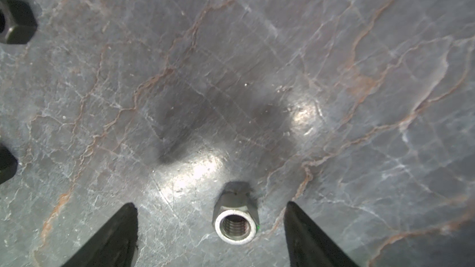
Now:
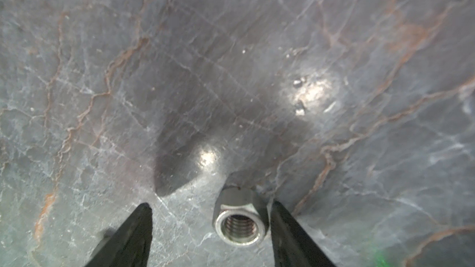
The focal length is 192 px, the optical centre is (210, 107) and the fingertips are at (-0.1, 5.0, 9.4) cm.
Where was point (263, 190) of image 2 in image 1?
[255, 196]
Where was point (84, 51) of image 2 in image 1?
[119, 74]
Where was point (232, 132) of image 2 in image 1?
[233, 147]
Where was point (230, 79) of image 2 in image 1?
[234, 105]
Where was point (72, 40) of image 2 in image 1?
[111, 65]
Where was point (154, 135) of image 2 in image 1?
[168, 145]
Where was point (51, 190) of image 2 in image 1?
[67, 190]
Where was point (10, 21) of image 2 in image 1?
[61, 46]
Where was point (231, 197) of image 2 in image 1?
[229, 201]
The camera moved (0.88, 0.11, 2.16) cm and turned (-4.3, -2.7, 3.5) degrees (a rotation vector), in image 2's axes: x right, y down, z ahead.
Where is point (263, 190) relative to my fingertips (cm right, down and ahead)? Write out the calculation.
Match in image 1: (255, 196)
Lens distortion: small
With the camera's turn undone = (255, 196) rotated by (4.3, 2.7, -3.5) degrees = (268, 177)
Parallax in y = 177 - 190 = -13 px
Pixels from centre = 177 - 107 = 70 px
Depth = (focal length * move down - pixels from centre * move ahead) / parallax = (192 * 0.11 - 70 * 2.16) / (-13) = (21.12 - 151.2) / (-13) = -130.08 / (-13) = 10.0 cm
Right of the camera ≈ 2.8 cm
Down from the camera ≈ 4.1 cm
Offset = (right, down, depth) - fingertips = (2.8, 4.1, 10.0) - (-0.1, 5.0, 9.4) = (2.9, -0.9, 0.6) cm
Would the fingertips close on that exact spot? maybe
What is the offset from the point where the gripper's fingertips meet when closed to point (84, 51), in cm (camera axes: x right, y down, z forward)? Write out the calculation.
Match in image 1: (119, 74)
Lens distortion: small
With the camera's turn undone = (119, 74) rotated by (4.3, 2.7, -3.5) degrees = (126, 65)
Parallax in x = 126 - 84 = 42 px
Pixels from centre = 126 - 210 = -84 px
Depth = (focal length * move right - pixels from centre * move ahead) / parallax = (192 * 0.88 - (-84) * 2.16) / 42 = (168.96 - (-181.44)) / 42 = 350.4 / 42 = 8.3 cm
Right of the camera = (x - centre x) * depth / focal length = (84 - 210) * 8.3 / 192 = -5.4 cm
Down from the camera = (y - centre y) * depth / focal length = (51 - 107) * 8.3 / 192 = -2.4 cm
Offset = (right, down, depth) - fingertips = (-5.4, -2.4, 8.3) - (-0.1, 5.0, 9.4) = (-5.3, -7.4, -1.1) cm
Would the fingertips close on that exact spot? no
